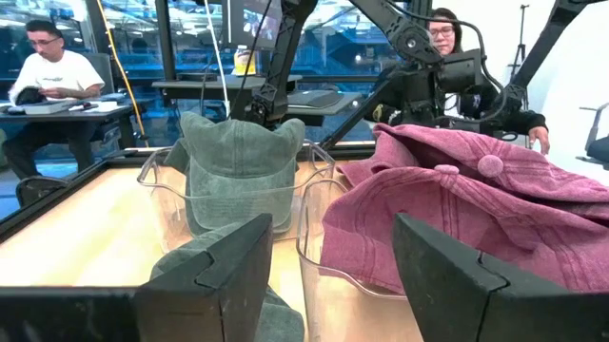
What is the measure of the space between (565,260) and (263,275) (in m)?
0.230

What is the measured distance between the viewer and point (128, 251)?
16.42 inches

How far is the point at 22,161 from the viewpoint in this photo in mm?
1823

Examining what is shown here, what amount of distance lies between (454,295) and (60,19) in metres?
3.435

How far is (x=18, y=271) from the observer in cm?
37.7

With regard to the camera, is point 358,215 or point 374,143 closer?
point 358,215

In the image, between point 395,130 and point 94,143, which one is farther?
point 94,143

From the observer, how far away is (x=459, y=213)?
241mm

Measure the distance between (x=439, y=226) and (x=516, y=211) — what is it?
54 millimetres

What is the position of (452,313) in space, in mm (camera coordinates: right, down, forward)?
(34, 33, 71)

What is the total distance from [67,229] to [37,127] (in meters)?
1.846

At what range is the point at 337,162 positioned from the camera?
78.6cm

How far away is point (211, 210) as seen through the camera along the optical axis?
41.0cm

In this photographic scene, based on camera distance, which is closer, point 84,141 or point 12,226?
point 12,226

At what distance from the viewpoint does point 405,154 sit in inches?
10.28

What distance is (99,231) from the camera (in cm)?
46.5

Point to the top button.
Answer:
[490, 165]

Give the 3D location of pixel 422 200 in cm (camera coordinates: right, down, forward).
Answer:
(9.3, 2.2, 24.8)
